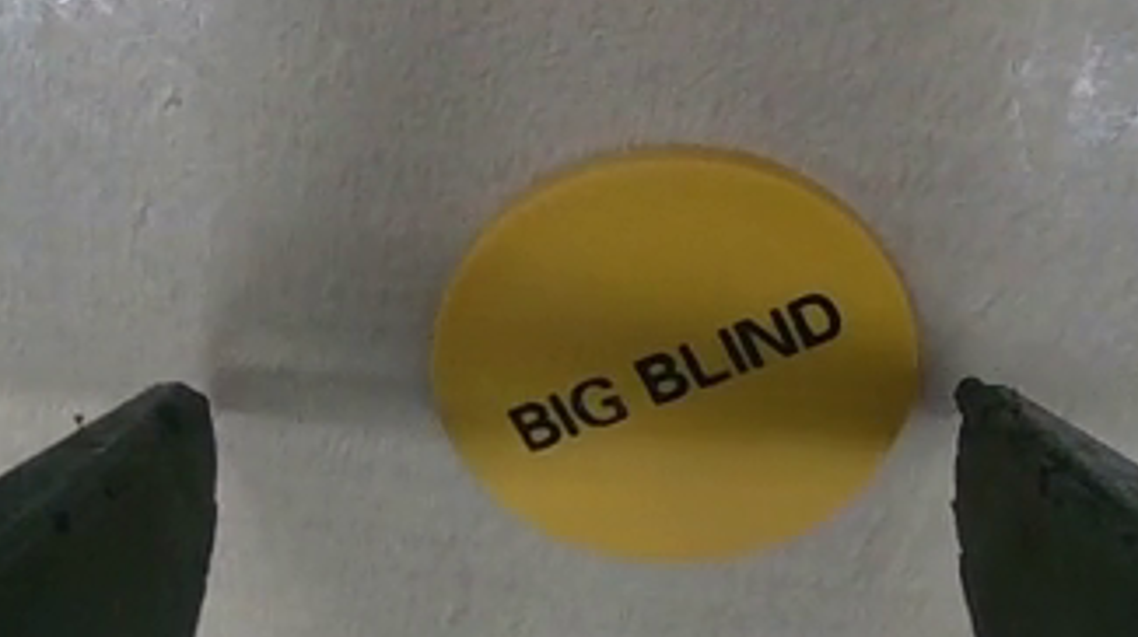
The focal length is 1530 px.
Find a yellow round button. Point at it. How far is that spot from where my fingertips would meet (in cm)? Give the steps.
Where the fingertips would meet: pixel (583, 434), depth: about 14.8 cm
Yellow round button: pixel (670, 344), depth: about 15.1 cm
Forward = object depth - fingertip depth = 15.1 - 14.8 = 0.3 cm
Right of the fingertips: about 0.9 cm
Down from the fingertips: about -0.8 cm
Total distance = sqrt(forward^2 + right^2 + down^2) = sqrt(0.3^2 + 0.9^2 + (-0.8)^2) = 1.2 cm
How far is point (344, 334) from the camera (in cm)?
15.3
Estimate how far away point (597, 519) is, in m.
0.160
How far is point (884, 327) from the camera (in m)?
0.150
